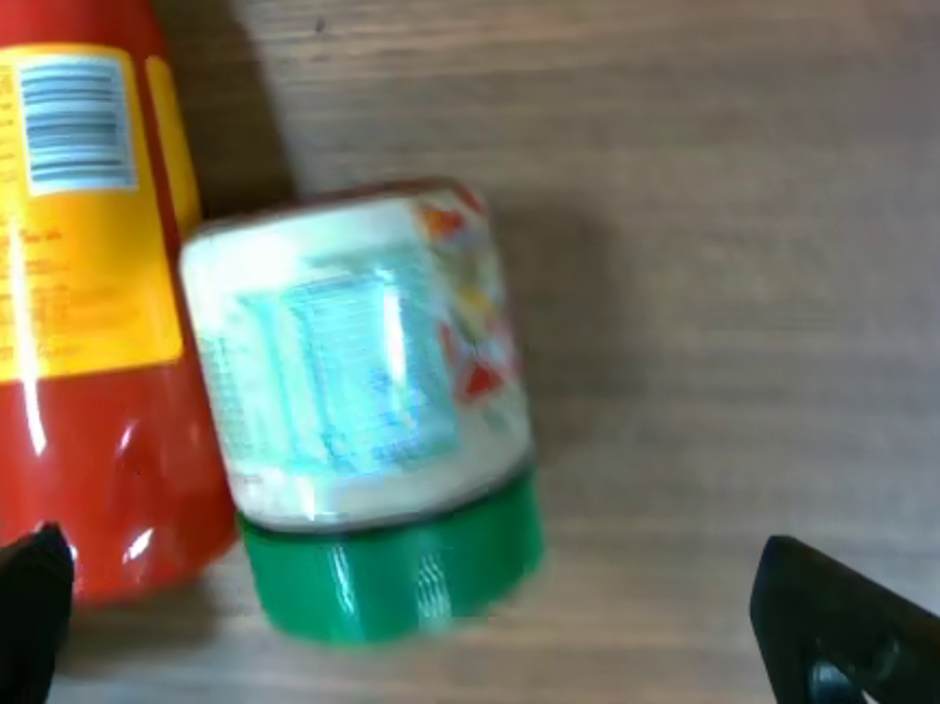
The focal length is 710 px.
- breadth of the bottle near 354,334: 0.06 m
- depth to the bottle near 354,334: 0.12 m
